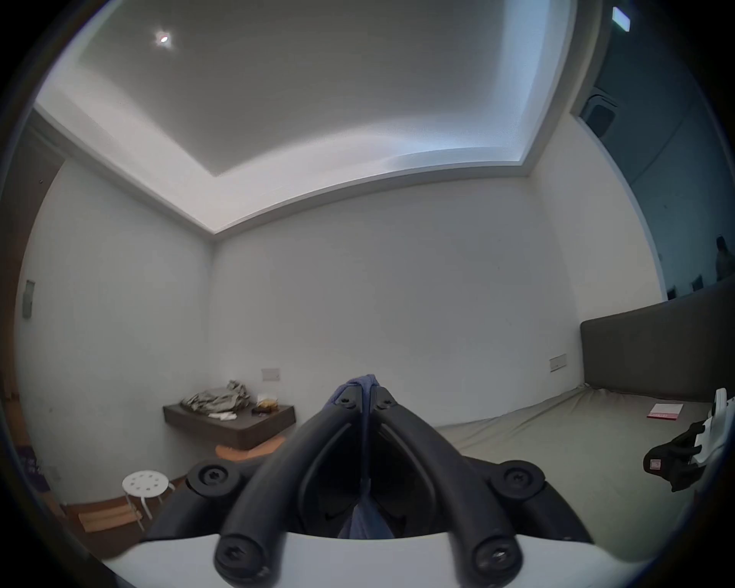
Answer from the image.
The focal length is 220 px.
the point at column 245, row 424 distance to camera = 1.006 metres
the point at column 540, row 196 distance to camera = 1.421 metres
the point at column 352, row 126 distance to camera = 1.331 metres
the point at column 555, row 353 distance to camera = 1.187 metres
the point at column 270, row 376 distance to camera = 1.553 metres
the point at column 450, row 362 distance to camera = 1.339 metres
